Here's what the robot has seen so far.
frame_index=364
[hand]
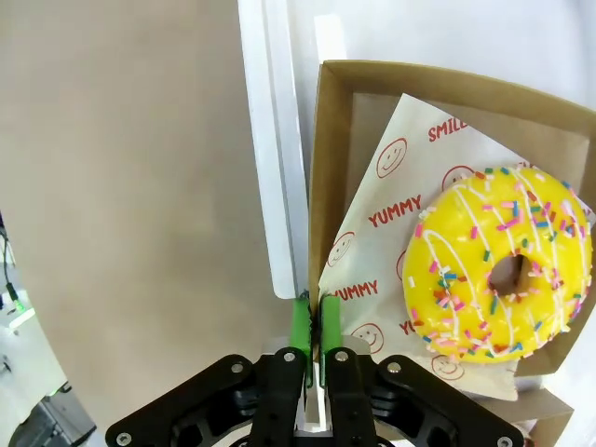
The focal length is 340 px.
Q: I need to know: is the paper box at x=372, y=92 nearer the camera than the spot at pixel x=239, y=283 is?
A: Yes.
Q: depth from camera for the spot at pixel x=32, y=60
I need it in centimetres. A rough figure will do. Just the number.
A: 16
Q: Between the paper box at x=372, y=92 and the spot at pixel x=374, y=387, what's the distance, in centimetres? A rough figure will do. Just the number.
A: 11
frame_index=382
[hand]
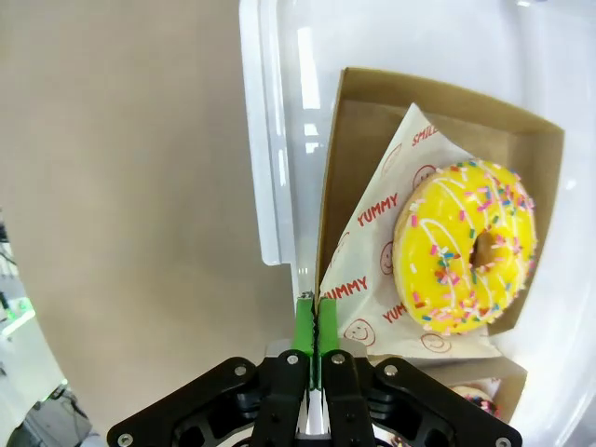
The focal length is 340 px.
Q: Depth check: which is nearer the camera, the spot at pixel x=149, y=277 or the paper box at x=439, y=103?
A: paper box at x=439, y=103
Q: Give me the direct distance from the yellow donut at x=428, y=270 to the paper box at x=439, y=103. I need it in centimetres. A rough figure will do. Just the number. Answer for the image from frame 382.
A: 8
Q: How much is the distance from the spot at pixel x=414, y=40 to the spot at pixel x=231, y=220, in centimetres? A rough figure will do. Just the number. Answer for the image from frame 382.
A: 15
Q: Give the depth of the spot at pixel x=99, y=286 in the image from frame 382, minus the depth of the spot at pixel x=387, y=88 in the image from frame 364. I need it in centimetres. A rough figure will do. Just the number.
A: 12
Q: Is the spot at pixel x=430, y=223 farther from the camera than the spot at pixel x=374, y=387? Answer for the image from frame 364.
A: Yes.
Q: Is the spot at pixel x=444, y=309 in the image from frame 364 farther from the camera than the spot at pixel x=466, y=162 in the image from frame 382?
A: No.
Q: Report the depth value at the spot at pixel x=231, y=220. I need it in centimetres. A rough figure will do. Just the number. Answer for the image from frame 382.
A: 21
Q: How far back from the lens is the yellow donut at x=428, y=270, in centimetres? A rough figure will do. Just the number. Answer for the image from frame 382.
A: 15
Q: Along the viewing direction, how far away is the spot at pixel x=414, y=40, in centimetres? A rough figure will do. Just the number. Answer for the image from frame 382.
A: 16
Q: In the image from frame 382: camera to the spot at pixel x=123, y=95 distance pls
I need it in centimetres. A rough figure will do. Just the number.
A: 19
